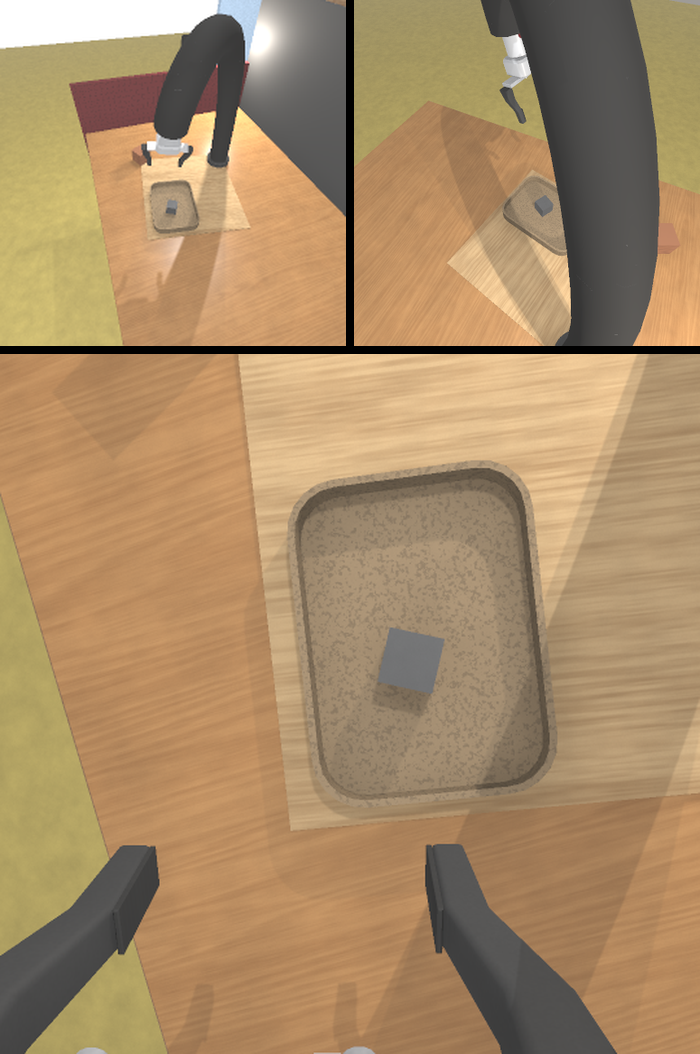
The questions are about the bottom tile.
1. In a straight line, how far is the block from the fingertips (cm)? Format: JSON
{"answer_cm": 25}
